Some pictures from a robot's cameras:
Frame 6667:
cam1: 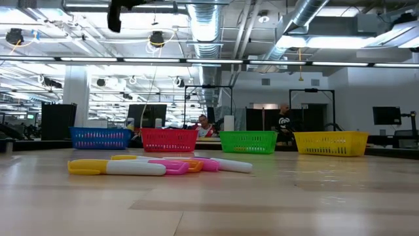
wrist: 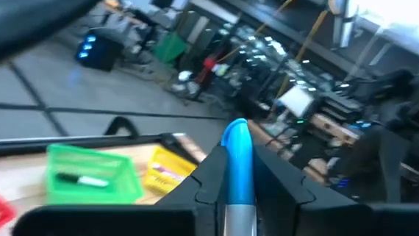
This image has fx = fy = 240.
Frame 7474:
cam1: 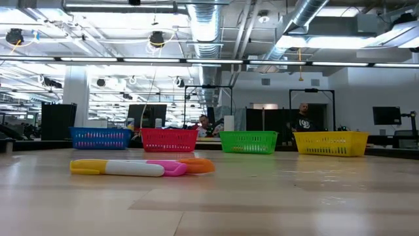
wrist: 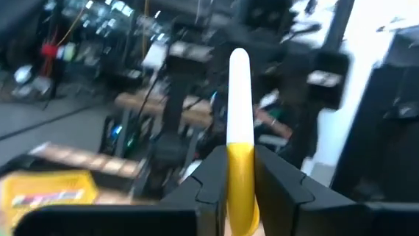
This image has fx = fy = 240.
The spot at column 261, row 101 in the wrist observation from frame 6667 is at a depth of 14 feet.
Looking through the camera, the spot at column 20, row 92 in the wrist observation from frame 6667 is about 7 feet away.
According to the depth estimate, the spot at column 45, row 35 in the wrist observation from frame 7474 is 14 feet from the camera.
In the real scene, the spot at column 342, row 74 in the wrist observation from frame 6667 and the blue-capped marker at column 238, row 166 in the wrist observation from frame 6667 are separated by 15 feet, point to point.
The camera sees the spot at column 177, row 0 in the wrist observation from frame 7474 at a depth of 13 feet.
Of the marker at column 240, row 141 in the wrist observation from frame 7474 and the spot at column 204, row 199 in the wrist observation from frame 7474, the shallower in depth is the spot at column 204, row 199 in the wrist observation from frame 7474.
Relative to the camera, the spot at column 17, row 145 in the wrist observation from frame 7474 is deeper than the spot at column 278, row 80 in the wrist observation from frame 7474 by 8 feet.
